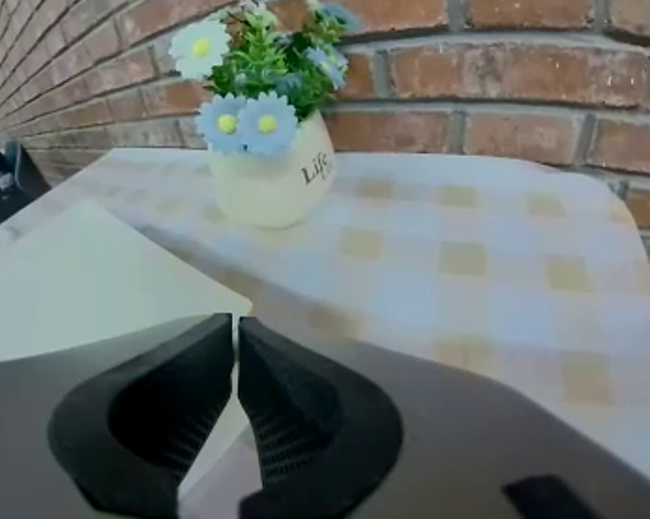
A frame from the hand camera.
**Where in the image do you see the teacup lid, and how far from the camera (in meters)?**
The camera can't see the teacup lid from here.

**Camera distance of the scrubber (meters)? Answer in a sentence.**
This image doesn't seem to have a scrubber in it.

**Give a pixel on the worktop, and its distance along the optical axis in meters.**
(493, 255), 0.196 m

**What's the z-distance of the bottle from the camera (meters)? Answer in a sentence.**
This image doesn't seem to have a bottle in it.

**Where along the depth axis is point (220, 154), counting from the camera (meters)? Tell me briefly.**
Roughly 0.209 m.

**Depth of point (83, 122) from the viewer (meters)? Tell me briefly.**
Roughly 0.437 m.

**Where in the image do you see the cream pot, and how far from the camera (in meters)?**
(276, 171), 0.211 m

